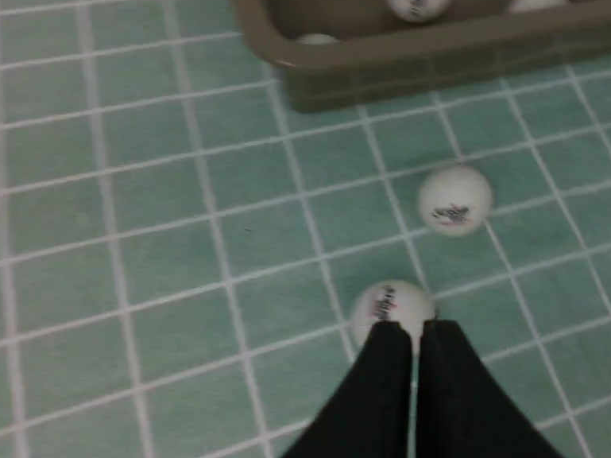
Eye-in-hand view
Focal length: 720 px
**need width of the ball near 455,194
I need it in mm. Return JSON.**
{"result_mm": 35}

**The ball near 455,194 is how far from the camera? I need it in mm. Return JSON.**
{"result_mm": 340}

